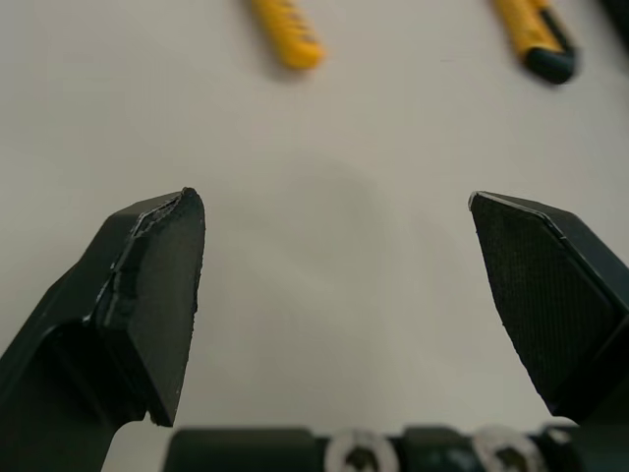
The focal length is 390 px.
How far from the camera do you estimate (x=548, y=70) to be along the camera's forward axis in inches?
9.01

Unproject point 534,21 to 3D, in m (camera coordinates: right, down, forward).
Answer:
(0.138, -0.134, 0.240)

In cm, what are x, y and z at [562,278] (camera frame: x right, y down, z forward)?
(4.1, 0.7, 6.3)

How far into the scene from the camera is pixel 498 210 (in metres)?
0.09

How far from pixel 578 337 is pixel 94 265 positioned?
0.251ft

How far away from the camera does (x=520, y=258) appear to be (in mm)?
76

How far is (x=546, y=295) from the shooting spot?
0.221 feet

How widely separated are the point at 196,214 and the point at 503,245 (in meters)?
0.07

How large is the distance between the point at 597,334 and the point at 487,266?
0.113 ft

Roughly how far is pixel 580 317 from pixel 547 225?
0.02 metres

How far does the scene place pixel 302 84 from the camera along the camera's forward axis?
0.559 feet

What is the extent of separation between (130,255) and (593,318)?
0.07 metres

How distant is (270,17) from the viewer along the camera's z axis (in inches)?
6.93

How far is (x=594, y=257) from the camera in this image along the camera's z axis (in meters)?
0.06

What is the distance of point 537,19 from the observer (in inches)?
9.49

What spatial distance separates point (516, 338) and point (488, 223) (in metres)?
0.03

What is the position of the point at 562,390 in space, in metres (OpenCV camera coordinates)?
(0.042, 0.026, 0.064)

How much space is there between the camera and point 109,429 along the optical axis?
0.204 feet
